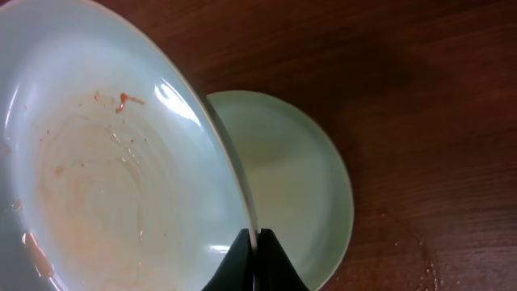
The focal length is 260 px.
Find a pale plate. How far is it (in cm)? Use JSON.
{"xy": [295, 170], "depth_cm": 21.9}
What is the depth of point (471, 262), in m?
0.193
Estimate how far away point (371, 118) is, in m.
0.205
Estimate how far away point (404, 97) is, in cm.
19.9
